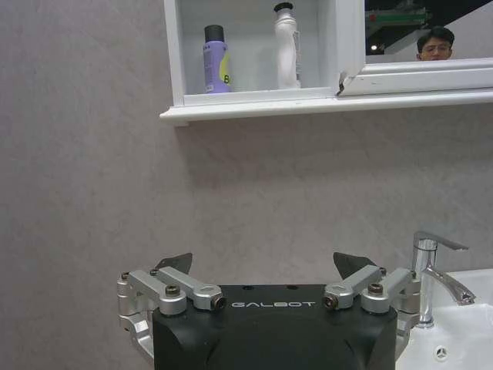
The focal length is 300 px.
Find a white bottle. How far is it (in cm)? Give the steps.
Location: (286, 26)
Endpoints: (278, 46), (299, 45)
Size in the image = √((299 − 278)² + (46 − 45)²) = 21 px
Physical size ≈ 3.5 cm
Distance = focal length × physical size / size in the image = 300 × 3.5 / 21 = 50.0 cm
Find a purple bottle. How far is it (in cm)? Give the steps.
Location: (216, 54)
Endpoints: (214, 24), (218, 92)
Size in the image = √((218 − 214)² + (92 − 24)²) = 68 px
Physical size ≈ 11.6 cm
Distance = focal length × physical size / size in the image = 300 × 11.6 / 68 = 51.2 cm
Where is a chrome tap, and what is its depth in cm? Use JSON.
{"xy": [427, 242], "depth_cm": 56.4}
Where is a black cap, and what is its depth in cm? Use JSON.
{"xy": [214, 32], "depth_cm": 51.4}
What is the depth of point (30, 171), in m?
0.59
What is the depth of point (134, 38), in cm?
56.8
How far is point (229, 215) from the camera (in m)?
0.62
